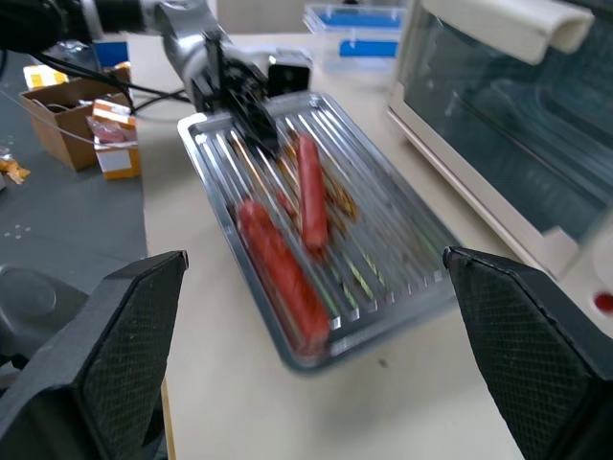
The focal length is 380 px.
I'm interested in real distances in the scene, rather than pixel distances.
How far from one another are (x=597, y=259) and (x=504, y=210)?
3.11 inches

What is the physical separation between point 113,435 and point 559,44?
0.914 feet

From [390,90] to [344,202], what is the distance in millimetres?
219

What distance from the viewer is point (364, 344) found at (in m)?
0.198

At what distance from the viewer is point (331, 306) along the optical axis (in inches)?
8.46

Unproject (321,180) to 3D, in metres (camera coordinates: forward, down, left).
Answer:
(0.271, -0.035, -0.014)

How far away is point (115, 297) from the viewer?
0.069 m

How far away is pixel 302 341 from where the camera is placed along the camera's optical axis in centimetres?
19.1

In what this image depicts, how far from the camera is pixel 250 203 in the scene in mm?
248

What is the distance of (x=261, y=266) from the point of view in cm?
22.3

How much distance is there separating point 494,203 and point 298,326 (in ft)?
0.711

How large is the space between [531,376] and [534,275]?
0.062 feet

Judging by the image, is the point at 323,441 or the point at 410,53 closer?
the point at 323,441

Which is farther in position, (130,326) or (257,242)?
(257,242)

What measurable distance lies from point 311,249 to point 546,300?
0.178 m

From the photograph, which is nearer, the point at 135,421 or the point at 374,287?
the point at 135,421

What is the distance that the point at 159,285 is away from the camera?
8.3cm

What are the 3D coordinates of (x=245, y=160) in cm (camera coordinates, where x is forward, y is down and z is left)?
(28.5, -5.2, 4.2)

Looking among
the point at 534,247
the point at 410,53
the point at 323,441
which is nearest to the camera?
the point at 323,441

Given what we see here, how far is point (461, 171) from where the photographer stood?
350mm

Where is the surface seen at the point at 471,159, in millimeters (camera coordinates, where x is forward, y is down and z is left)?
(342, -63, -154)

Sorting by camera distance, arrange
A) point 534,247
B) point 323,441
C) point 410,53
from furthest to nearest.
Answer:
point 410,53
point 534,247
point 323,441

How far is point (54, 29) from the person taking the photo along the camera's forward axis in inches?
12.50
